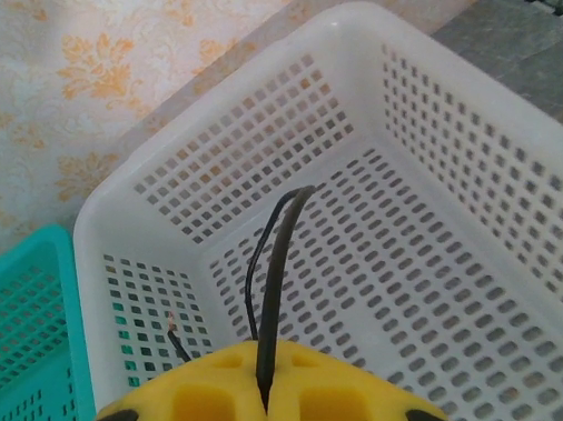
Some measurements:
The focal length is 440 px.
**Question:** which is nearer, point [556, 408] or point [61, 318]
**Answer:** point [556, 408]

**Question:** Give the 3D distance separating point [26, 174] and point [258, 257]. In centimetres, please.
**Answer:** 19.0

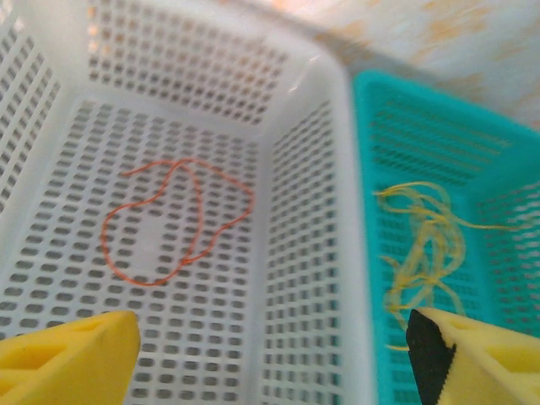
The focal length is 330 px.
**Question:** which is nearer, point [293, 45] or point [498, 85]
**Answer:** point [293, 45]

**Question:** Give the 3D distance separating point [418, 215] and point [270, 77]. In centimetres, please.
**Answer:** 22.8

